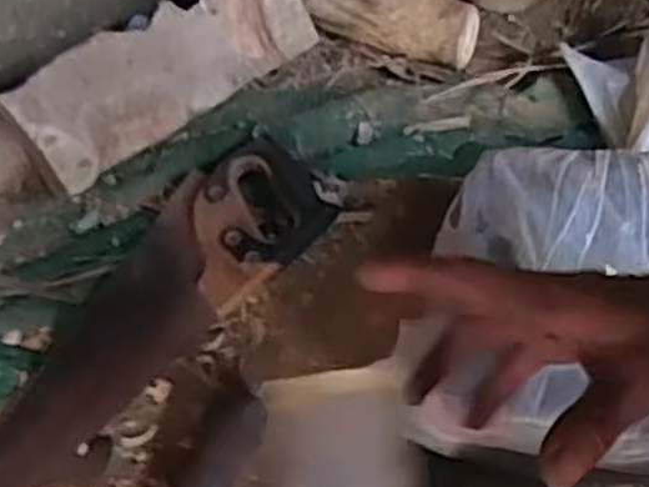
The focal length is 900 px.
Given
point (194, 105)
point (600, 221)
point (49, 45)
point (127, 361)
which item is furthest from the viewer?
point (49, 45)

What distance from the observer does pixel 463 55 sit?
91.7 cm

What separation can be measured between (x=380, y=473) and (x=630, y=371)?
0.11 m

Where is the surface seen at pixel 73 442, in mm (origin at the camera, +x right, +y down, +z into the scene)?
(-193, 157, 751)

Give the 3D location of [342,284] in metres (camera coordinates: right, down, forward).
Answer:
(0.018, 0.035, 0.792)

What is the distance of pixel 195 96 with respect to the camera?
0.89 metres

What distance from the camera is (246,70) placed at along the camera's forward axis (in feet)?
2.98

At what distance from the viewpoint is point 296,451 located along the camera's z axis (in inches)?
13.32

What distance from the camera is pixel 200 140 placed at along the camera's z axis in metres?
0.89

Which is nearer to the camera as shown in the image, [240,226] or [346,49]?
[240,226]

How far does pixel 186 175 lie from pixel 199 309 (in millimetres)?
134

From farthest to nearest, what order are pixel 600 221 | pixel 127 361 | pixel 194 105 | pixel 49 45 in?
pixel 49 45 → pixel 194 105 → pixel 127 361 → pixel 600 221

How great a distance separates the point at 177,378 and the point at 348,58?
37.4cm

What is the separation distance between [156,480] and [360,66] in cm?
45.2

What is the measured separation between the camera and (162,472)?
731 millimetres

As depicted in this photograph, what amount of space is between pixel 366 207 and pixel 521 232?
0.21 meters

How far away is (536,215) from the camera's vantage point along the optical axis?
0.68 meters

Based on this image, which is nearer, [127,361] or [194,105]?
[127,361]

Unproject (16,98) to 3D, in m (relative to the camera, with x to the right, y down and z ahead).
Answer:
(-0.250, -0.121, 0.803)

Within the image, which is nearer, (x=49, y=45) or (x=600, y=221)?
(x=600, y=221)

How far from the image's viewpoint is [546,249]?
0.65 meters

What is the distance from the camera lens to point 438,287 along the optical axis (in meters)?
0.38

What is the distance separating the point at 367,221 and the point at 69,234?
0.855ft
